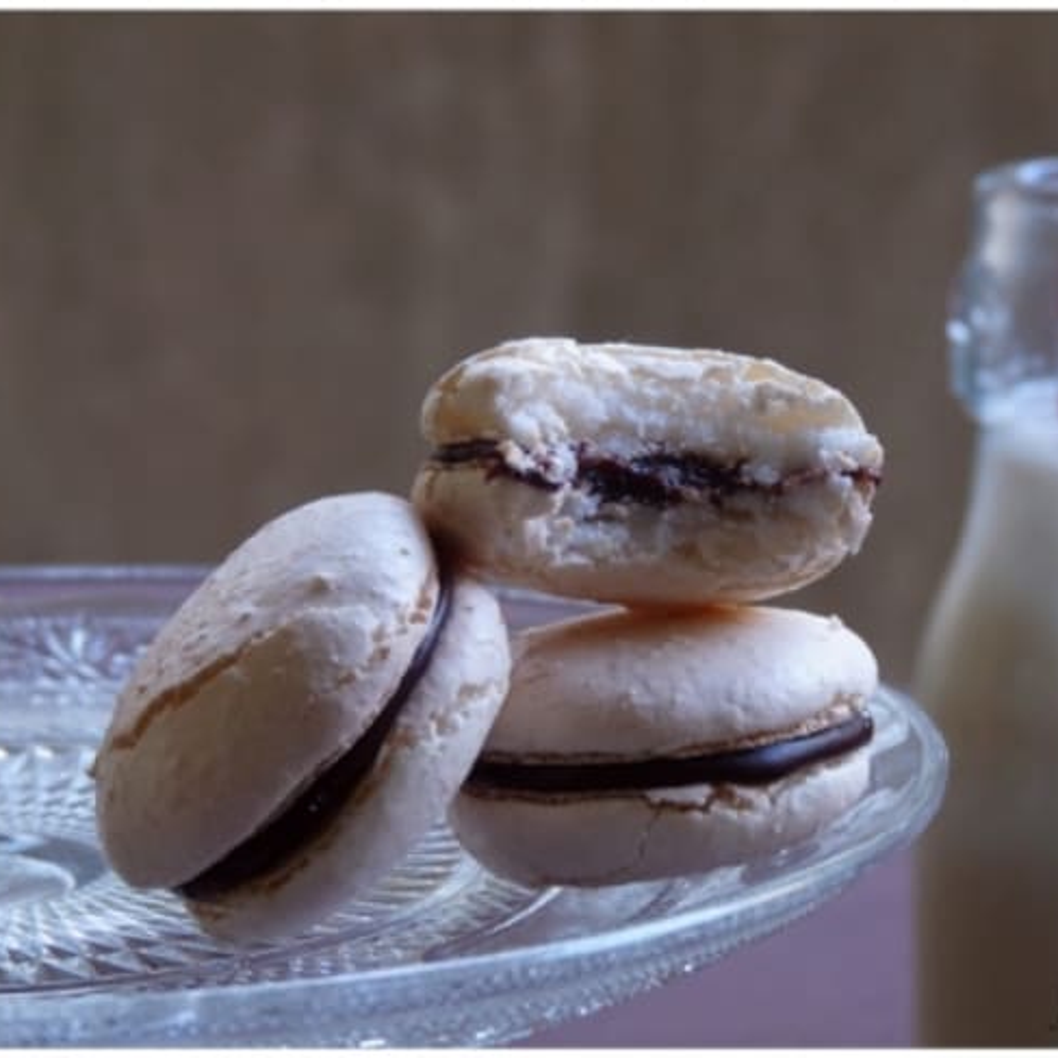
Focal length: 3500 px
the macaron seen at (642,473) longest dimension (centimetres): 5.3
measured distance the glass cake stand seen at (376,944) to the macaron seen at (642,473) (centimetres): 6.4
